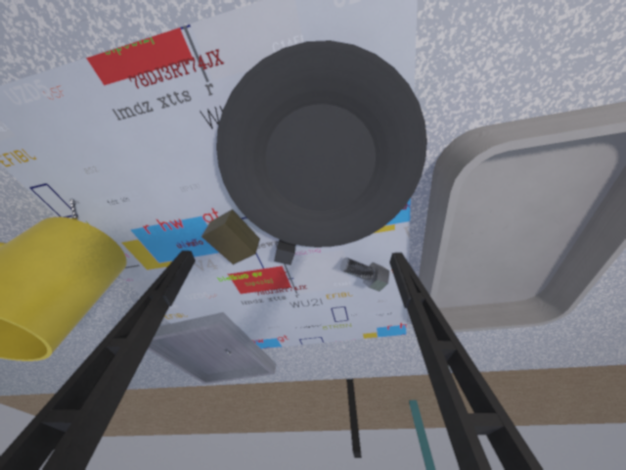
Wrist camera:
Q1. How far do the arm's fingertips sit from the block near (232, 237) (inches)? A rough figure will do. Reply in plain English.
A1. 4 inches, roughly.

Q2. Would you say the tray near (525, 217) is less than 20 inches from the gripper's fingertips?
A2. yes

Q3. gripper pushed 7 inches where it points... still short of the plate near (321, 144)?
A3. no

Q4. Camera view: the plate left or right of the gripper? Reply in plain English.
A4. I'd say right.

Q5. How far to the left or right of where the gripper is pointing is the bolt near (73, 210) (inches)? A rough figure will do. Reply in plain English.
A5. It comes to 8 inches to the left.

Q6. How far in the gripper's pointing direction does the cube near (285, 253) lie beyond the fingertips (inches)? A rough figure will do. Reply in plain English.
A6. Close to 3 inches.

